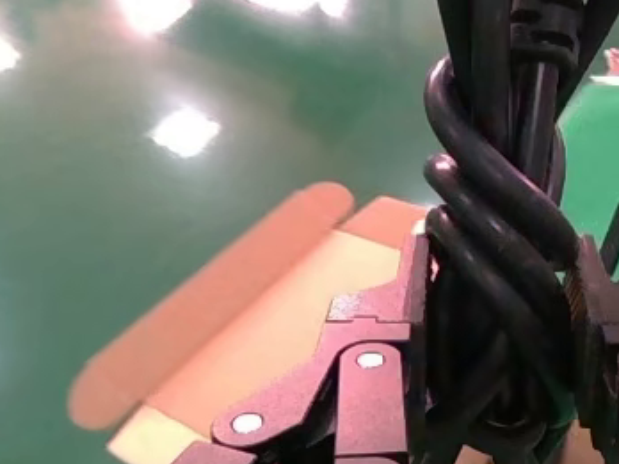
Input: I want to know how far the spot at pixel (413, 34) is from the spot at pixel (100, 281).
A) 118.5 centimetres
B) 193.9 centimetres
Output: B
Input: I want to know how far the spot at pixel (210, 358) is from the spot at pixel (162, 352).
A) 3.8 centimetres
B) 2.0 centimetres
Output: A
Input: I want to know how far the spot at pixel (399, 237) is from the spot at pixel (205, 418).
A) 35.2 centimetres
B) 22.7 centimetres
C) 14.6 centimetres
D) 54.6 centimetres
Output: B
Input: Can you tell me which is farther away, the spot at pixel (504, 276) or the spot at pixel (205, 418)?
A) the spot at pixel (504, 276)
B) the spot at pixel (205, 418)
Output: B
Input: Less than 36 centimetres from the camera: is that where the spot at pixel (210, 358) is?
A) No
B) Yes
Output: A
